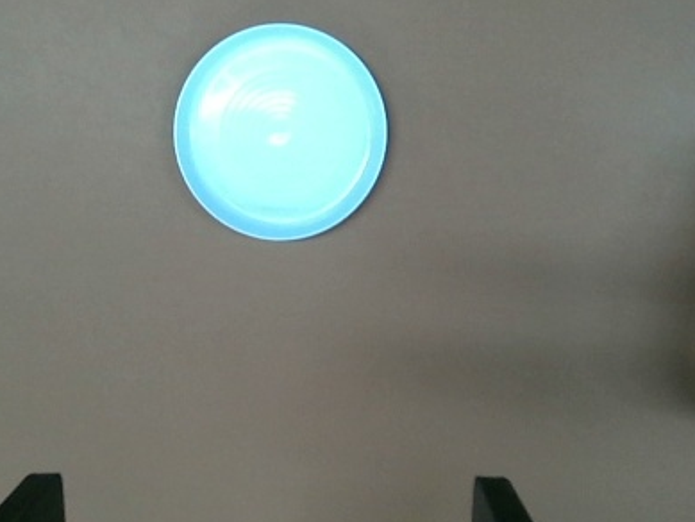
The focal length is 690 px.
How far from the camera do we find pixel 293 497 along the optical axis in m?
0.66

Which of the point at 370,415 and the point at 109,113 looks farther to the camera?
the point at 370,415

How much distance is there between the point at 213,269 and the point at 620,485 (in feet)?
1.41

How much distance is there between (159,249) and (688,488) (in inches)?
21.22

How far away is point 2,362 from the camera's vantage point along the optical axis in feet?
2.12

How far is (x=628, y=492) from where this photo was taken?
2.169 feet

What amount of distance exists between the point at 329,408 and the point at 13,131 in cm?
38.7

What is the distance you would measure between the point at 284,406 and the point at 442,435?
0.490ft

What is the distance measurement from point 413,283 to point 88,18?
0.37 metres

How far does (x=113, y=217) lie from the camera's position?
2.047ft

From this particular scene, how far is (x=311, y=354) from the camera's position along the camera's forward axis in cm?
64.3

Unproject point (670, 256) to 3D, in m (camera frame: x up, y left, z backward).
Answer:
(0.004, -0.286, -0.628)

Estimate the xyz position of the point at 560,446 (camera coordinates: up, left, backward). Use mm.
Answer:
(-172, -197, -655)

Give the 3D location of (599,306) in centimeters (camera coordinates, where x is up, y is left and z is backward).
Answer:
(-4.1, -22.6, -63.5)

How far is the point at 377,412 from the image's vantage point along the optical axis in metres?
0.65

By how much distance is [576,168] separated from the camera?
616 mm

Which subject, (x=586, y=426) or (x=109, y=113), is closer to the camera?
(x=109, y=113)

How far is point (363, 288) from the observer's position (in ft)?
2.08

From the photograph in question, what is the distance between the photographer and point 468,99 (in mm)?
607

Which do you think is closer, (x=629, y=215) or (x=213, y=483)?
(x=629, y=215)

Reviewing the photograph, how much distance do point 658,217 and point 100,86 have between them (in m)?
0.51
